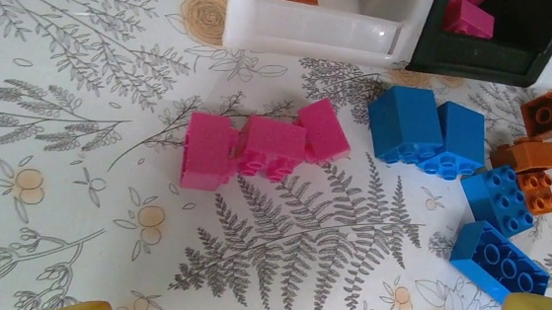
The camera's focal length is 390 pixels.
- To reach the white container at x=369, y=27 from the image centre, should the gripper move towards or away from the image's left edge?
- away from
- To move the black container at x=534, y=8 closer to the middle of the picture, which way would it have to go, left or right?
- left
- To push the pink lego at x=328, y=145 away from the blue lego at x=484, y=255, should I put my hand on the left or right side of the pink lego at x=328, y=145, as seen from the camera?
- right
